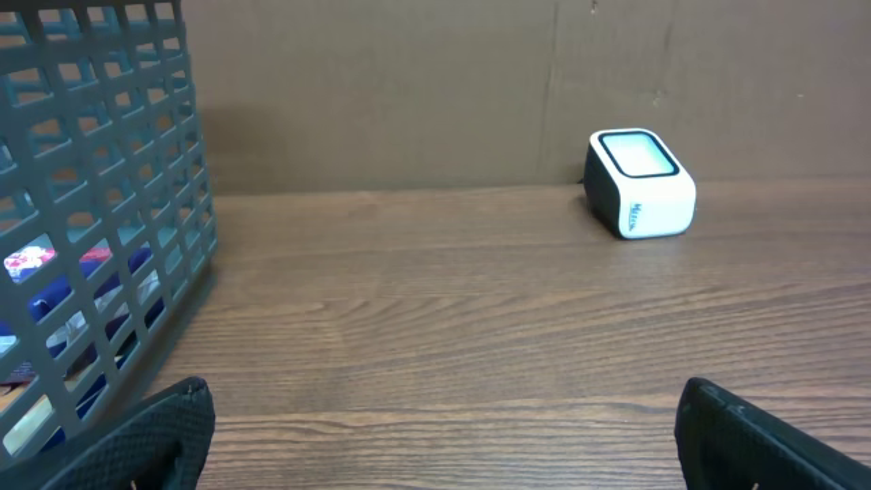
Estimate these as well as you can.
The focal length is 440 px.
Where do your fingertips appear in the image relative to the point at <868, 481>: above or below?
In the image, the fingertips are above the point at <868, 481>.

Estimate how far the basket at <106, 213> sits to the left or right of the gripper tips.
Maybe 189 mm left.

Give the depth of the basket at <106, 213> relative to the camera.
About 251 mm from the camera.

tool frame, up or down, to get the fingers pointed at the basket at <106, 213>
It's down.

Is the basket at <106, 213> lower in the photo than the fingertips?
No.

